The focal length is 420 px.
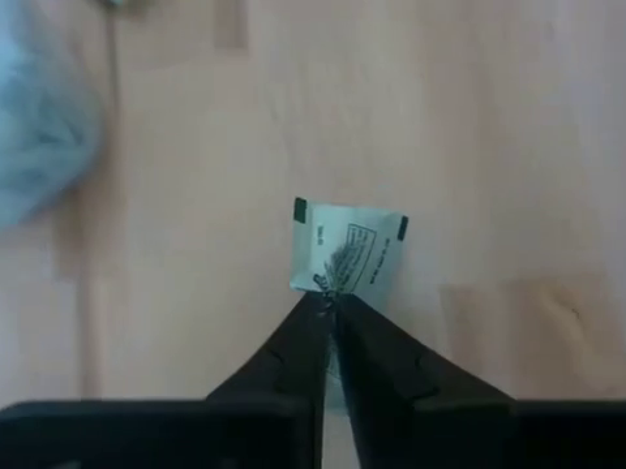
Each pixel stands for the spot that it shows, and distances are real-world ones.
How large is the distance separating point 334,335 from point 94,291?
0.07m

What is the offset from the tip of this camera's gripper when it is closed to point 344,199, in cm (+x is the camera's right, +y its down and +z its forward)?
(0.4, -3.0, 1.1)

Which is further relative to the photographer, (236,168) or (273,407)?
(236,168)

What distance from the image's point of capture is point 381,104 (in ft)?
0.41

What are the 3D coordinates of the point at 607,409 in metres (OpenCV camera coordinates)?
(0.024, 0.015, 0.036)

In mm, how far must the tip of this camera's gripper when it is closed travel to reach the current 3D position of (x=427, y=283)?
27

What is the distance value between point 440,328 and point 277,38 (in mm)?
99

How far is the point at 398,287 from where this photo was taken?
11.6 centimetres

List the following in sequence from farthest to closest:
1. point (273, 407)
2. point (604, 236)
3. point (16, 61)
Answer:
point (604, 236)
point (16, 61)
point (273, 407)

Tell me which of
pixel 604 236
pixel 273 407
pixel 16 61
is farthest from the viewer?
pixel 604 236

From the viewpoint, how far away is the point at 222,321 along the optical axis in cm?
11.7

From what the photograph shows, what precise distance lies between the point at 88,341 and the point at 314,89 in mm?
100

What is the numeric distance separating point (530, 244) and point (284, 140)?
74 millimetres

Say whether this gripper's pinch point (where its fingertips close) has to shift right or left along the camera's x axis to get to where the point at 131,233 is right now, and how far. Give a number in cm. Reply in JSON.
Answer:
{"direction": "left", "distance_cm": 5.9}

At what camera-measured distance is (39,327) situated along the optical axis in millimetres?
120

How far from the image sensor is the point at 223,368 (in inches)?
4.52

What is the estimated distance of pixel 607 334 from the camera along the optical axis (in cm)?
11.0

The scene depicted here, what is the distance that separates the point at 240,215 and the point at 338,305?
42 millimetres

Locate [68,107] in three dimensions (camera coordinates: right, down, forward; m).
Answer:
(-0.071, -0.037, 0.119)

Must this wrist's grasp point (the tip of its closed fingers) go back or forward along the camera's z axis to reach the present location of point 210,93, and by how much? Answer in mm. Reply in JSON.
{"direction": "forward", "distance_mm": 20}

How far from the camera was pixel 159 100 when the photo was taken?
130 millimetres

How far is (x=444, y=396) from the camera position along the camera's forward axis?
0.06m

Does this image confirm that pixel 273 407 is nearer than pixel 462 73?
Yes

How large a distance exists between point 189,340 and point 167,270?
0.02 m

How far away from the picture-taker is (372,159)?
0.401 feet

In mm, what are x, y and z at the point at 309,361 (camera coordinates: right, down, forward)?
(-1, 21, 69)

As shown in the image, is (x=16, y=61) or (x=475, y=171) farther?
(x=475, y=171)
